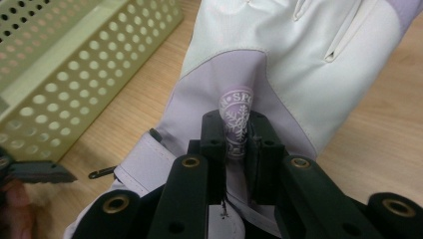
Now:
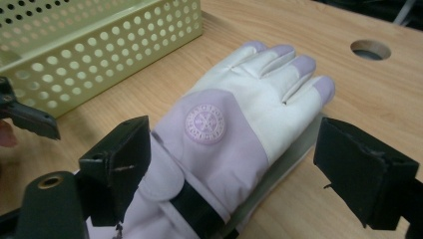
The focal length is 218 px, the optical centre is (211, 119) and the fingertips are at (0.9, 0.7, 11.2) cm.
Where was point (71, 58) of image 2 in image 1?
[58, 90]
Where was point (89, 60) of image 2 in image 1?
[77, 85]
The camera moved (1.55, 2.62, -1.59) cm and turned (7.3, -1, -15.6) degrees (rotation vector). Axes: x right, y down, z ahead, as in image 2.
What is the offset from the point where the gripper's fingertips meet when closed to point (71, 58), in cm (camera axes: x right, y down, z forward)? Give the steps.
In image 1: (58, 90)
Lens distortion: small
Without the rotation = (58, 90) rotated by (-7.3, 1, 15.6) degrees = (76, 80)
Shift in y = 80 - 58 = 22 px
Pixels from centre = 80 - 119 = -39 px
Depth = (focal length · move down - pixels from centre · move ahead) / shift = (218 · 2.62 - (-39) · (-1.59)) / 22 = (571.16 - 62.01) / 22 = 509.15 / 22 = 23.1 cm
Right of the camera ≈ -15.0 cm
Down from the camera ≈ -6.6 cm
From the fingertips = (right, down, depth) - fingertips = (-15.0, -6.6, 23.1) - (0.9, 0.7, 11.2) = (-15.9, -7.3, 11.9) cm
Between the fingers? no
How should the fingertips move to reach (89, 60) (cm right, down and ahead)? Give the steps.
In image 1: (77, 85)
Lens distortion: small
Without the rotation = (77, 85) rotated by (-7.3, 1, 15.6) degrees = (95, 80)
Shift in y = 80 - 60 = 20 px
Pixels from centre = 80 - 119 = -39 px
Depth = (focal length · move down - pixels from centre · move ahead) / shift = (218 · 2.62 - (-39) · (-1.59)) / 20 = (571.16 - 62.01) / 20 = 509.15 / 20 = 25.5 cm
Right of the camera ≈ -14.5 cm
Down from the camera ≈ -7.0 cm
From the fingertips = (right, down, depth) - fingertips = (-14.5, -7.0, 25.5) - (0.9, 0.7, 11.2) = (-15.4, -7.7, 14.3) cm
Between the fingers? no
